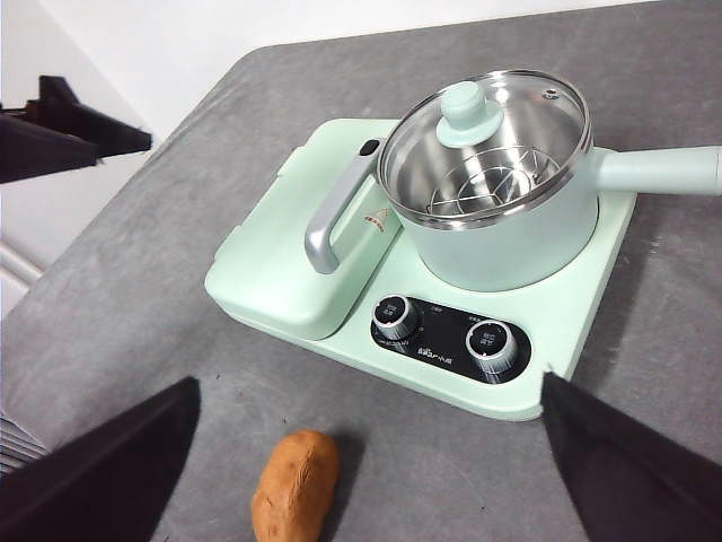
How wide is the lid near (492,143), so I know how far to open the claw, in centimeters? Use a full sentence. Width-wise, the lid near (492,143) comes in at 9.9 centimeters.
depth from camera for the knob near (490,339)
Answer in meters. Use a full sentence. The knob near (490,339) lies at roughly 0.361 meters from the camera.
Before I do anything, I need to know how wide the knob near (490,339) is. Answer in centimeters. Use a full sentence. The true width of the knob near (490,339) is 3.1 centimeters.
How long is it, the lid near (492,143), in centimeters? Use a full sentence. Along its longest axis, the lid near (492,143) measures 15.2 centimeters.
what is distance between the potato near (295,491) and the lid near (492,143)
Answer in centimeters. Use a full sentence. In the real scene, the potato near (295,491) and the lid near (492,143) are separated by 29.6 centimeters, point to point.
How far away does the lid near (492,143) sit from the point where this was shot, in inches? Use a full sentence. The lid near (492,143) lies at roughly 14.9 inches from the camera.
